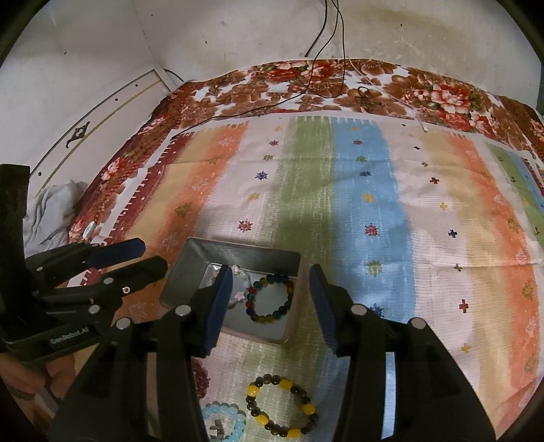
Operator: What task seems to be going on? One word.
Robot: Tidying
Operator: Does the spot at pixel (123,253) appear deeper in the image than the open metal tin @ (238,247)?
Robot: No
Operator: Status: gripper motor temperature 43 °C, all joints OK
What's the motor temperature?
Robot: 43 °C
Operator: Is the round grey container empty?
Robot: The grey container is rectangular, not round, and it has bracelets in it.
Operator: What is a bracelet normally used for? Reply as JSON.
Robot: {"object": "bracelet", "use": "worn around the wrist as jewellery"}
